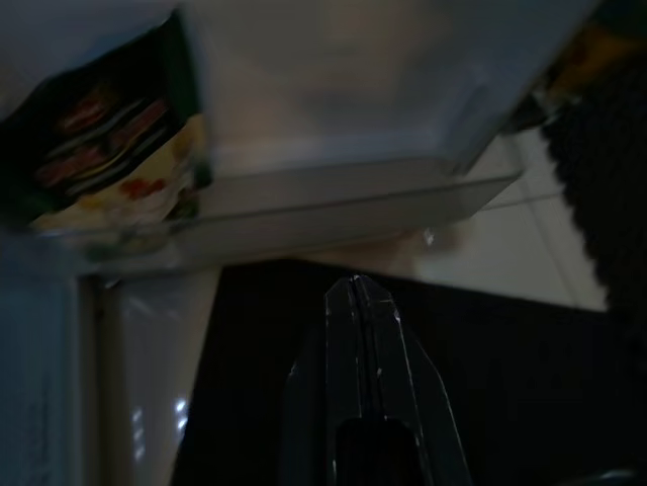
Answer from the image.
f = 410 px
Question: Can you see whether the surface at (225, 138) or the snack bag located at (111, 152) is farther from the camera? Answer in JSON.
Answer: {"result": "surface at (225, 138)"}

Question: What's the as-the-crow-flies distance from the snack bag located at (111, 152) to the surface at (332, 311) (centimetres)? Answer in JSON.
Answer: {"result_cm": 25}

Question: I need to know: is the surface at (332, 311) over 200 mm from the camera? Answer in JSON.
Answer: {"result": false}

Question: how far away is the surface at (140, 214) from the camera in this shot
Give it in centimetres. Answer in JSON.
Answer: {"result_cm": 32}

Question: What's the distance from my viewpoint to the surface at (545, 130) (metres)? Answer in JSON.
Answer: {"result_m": 0.88}

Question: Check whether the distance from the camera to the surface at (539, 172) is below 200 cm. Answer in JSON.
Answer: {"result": true}

